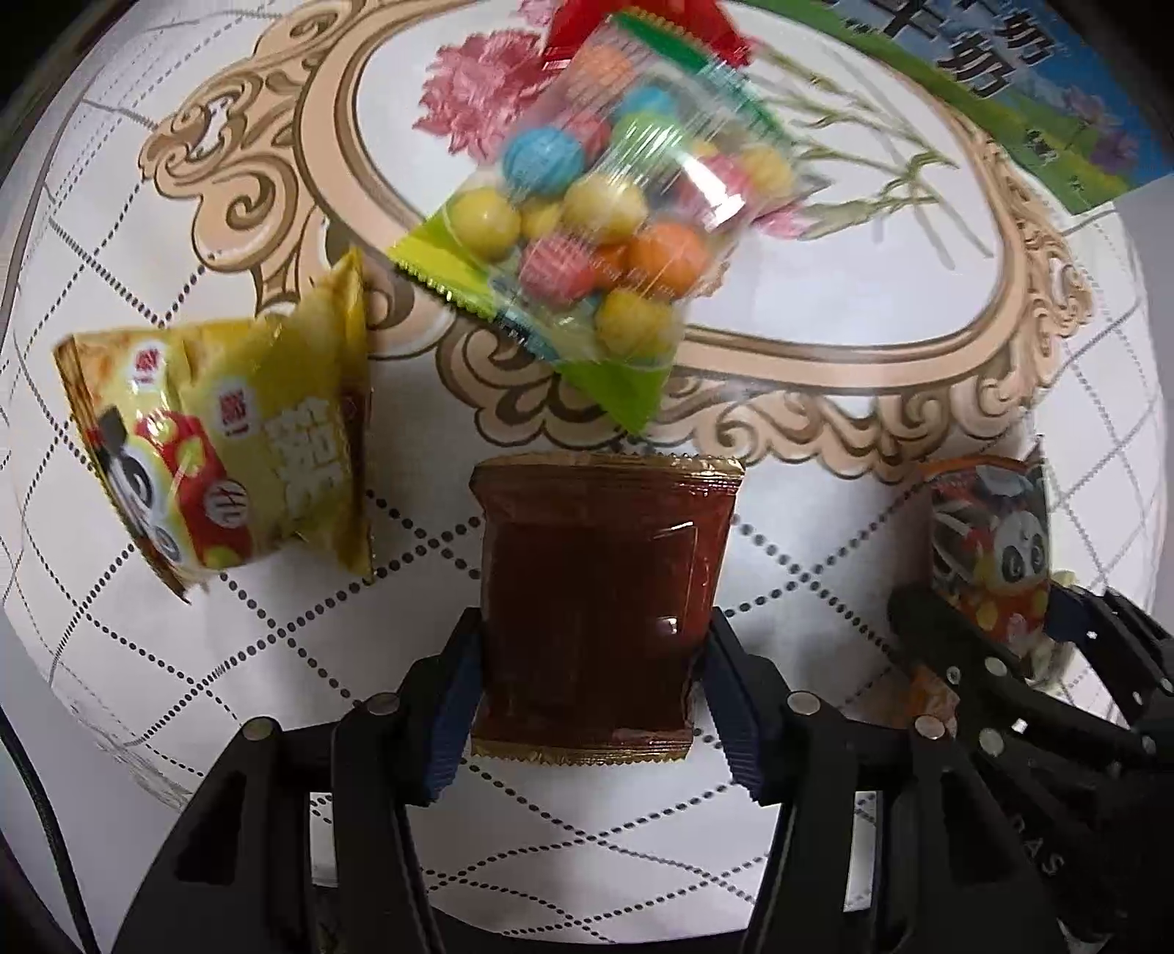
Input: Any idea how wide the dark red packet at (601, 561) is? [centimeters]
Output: Approximately 5.0 centimeters.
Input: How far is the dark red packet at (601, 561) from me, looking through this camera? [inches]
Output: The depth is 3.6 inches.
